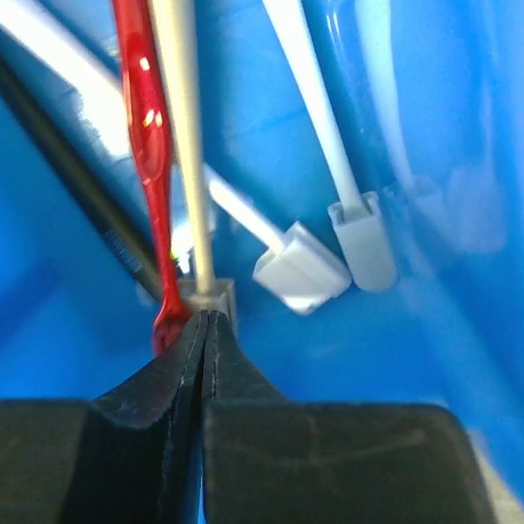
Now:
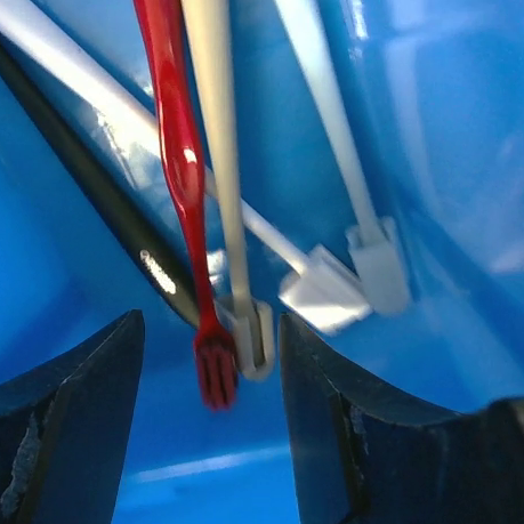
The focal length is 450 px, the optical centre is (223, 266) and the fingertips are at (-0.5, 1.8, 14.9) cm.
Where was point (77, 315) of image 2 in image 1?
[45, 293]
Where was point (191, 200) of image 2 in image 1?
[155, 173]
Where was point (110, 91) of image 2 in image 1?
[74, 54]
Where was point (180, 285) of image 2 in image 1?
[148, 263]
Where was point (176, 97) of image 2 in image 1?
[140, 62]
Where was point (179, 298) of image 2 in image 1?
[146, 277]
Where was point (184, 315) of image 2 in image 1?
[152, 295]
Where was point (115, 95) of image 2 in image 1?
[80, 57]
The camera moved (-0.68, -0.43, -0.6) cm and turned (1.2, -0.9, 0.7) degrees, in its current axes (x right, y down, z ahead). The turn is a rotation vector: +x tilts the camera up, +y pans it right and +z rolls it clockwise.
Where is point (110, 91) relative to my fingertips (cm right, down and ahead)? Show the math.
Match in image 1: (74, 54)
Lens distortion: small
Corrected for the turn = (74, 54) rotated by (-1.2, 0.9, -0.7) degrees = (81, 68)
Parallax in x = 81 - 110 = -29 px
Pixels from centre = 81 - 223 = -142 px
Depth = (focal length * move right - pixels from centre * move ahead) / parallax = (450 * (-0.68) - (-142) * (-0.6)) / (-29) = (-306 - 85.2) / (-29) = -391.2 / (-29) = 13.5 cm
Right of the camera = (x - centre x) * depth / focal length = (110 - 223) * 13.5 / 450 = -3.4 cm
Down from the camera = (y - centre y) * depth / focal length = (91 - 266) * 13.5 / 450 = -5.2 cm
Offset = (right, down, depth) - fingertips = (-3.4, -5.2, 13.5) - (-0.5, 1.8, 14.9) = (-2.9, -7.0, -1.4) cm
Between the fingers? no
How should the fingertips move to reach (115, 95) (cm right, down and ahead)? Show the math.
Match in image 1: (80, 57)
Lens distortion: small
Corrected for the turn = (80, 57) rotated by (-1.2, 0.9, -0.7) degrees = (87, 71)
Parallax in x = 87 - 115 = -28 px
Pixels from centre = 87 - 223 = -136 px
Depth = (focal length * move right - pixels from centre * move ahead) / parallax = (450 * (-0.68) - (-136) * (-0.6)) / (-28) = (-306 - 81.6) / (-28) = -387.6 / (-28) = 13.8 cm
Right of the camera = (x - centre x) * depth / focal length = (115 - 223) * 13.8 / 450 = -3.3 cm
Down from the camera = (y - centre y) * depth / focal length = (95 - 266) * 13.8 / 450 = -5.2 cm
Offset = (right, down, depth) - fingertips = (-3.3, -5.2, 13.8) - (-0.5, 1.8, 14.9) = (-2.8, -7.0, -1.1) cm
Between the fingers? no
